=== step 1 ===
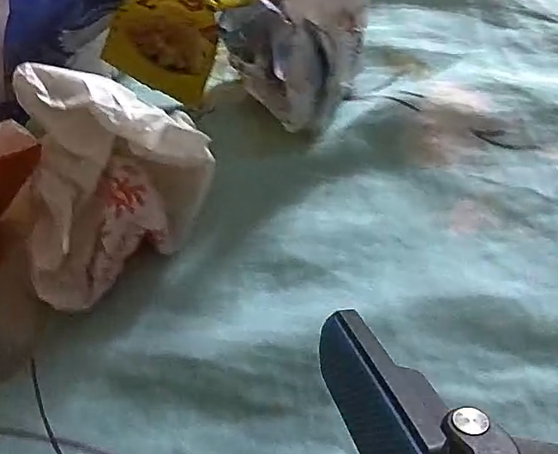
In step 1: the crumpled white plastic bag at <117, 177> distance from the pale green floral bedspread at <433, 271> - 0.10 m
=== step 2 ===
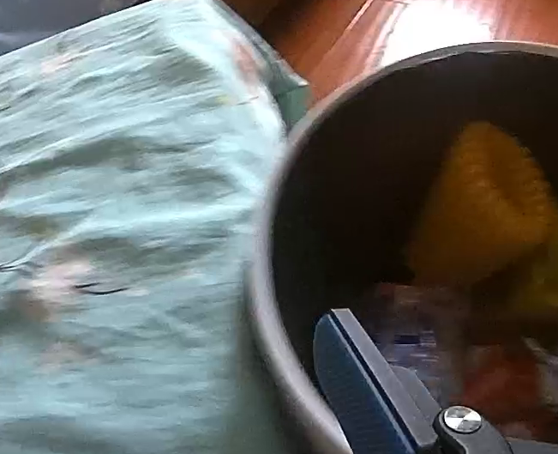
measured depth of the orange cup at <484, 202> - 0.22 m
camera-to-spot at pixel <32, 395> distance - 0.19 m
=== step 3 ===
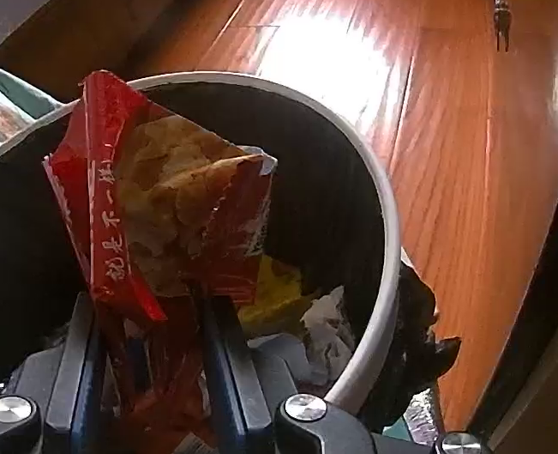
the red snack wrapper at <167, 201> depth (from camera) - 0.11 m
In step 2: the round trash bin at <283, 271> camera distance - 0.18 m
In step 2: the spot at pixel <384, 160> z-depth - 0.24 m
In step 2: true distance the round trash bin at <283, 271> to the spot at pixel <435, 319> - 0.07 m
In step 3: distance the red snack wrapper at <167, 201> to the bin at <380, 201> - 0.08 m
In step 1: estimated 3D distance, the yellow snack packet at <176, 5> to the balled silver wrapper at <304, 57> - 0.05 m
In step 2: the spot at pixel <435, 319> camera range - 0.20 m
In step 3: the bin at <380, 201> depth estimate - 0.17 m
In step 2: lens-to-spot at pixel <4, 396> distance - 0.19 m
